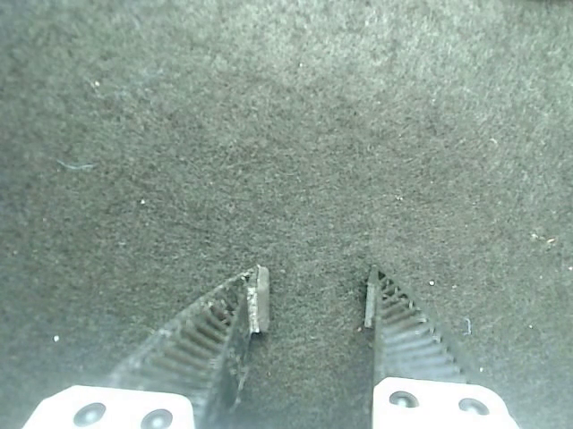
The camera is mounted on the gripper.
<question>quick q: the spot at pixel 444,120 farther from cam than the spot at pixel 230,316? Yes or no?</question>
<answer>Yes</answer>
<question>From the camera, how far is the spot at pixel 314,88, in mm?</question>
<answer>139 mm</answer>
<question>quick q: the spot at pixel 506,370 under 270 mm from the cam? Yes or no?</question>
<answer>Yes</answer>
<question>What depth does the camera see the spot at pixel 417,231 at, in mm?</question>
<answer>143 mm</answer>
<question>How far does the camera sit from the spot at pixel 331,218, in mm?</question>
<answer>141 mm</answer>
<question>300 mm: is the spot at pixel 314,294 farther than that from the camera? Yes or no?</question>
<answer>No</answer>
